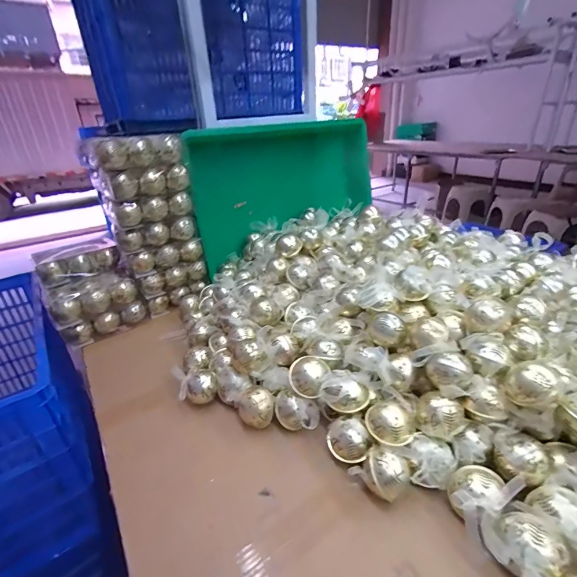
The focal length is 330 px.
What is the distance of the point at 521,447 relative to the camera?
37.6 centimetres

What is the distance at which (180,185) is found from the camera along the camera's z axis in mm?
715

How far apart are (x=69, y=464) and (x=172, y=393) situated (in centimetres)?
29.7

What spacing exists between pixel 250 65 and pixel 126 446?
1183mm

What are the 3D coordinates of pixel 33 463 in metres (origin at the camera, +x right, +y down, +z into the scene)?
(-0.462, 0.317, 0.604)

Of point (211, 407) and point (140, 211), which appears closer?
point (211, 407)

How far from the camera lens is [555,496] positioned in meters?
0.349

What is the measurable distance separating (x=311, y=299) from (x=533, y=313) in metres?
0.338

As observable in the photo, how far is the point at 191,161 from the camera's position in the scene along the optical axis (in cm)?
79.1

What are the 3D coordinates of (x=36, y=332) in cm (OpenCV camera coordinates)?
(-82.1, 14.4, 108.6)

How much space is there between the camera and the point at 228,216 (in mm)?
953

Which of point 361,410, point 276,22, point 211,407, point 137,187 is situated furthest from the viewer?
point 276,22

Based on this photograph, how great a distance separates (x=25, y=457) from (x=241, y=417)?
42.3 centimetres

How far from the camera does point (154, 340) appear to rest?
70.8cm

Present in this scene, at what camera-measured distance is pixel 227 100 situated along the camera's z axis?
3.699 ft

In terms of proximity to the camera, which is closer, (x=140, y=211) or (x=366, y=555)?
(x=366, y=555)

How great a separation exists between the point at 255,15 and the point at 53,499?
1.394 m

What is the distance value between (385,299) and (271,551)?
1.184 feet

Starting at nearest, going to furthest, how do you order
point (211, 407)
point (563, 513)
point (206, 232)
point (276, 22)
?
point (563, 513)
point (211, 407)
point (206, 232)
point (276, 22)

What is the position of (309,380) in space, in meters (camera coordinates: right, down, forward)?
(0.029, 0.129, 0.466)

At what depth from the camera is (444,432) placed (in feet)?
1.355

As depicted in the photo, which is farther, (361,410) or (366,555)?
(361,410)

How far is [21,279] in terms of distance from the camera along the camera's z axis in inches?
40.28
